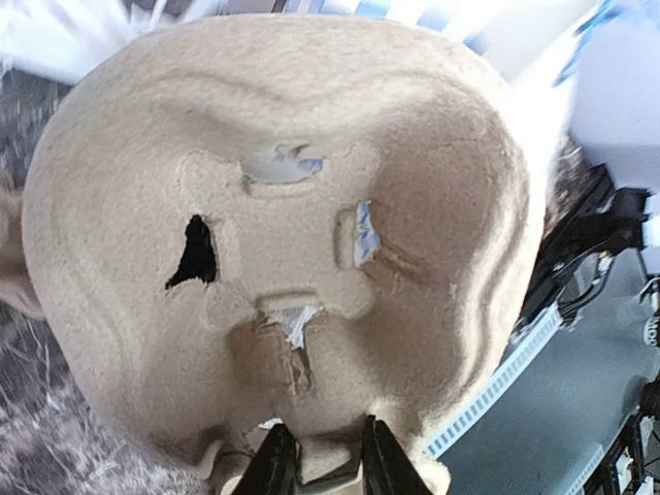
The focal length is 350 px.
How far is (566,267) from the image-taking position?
0.463m

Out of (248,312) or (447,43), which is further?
(248,312)

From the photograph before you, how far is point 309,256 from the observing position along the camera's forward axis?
97mm

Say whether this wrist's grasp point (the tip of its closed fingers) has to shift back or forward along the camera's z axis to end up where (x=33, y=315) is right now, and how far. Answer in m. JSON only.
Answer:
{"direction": "forward", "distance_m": 0.146}

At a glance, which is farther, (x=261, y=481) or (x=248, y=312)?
(x=248, y=312)

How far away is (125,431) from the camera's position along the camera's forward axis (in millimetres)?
68

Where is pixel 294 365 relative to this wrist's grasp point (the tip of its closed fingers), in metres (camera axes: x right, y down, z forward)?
(-0.010, -0.021, 0.004)

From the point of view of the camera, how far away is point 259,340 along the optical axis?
0.101 meters

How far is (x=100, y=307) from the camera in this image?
6.4 centimetres

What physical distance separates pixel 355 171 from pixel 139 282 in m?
0.057

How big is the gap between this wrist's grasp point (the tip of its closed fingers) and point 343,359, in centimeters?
2.3

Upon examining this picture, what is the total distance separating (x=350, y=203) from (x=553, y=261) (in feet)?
1.654

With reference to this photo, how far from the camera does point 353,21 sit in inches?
1.93

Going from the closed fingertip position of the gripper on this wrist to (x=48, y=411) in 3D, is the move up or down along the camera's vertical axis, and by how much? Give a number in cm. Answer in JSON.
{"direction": "down", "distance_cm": 12.5}

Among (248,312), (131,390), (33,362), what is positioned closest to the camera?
(131,390)

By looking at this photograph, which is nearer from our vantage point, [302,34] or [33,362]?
[302,34]

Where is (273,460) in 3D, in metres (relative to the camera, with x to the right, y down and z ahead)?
(-0.011, 0.049, 0.071)

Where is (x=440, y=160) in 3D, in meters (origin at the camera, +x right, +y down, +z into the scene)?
(0.025, -0.019, 0.070)

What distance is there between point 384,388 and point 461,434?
0.396m

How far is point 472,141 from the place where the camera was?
63mm

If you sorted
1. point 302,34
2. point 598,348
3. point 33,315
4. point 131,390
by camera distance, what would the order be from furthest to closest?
point 598,348, point 33,315, point 131,390, point 302,34

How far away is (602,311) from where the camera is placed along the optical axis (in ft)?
1.612

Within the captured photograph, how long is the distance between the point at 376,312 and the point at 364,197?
3.5 cm

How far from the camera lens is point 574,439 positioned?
0.452 meters

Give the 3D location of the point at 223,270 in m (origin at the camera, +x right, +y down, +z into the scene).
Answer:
(-0.027, 0.006, 0.095)

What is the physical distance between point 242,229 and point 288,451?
0.190ft

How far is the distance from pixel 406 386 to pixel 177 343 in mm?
64
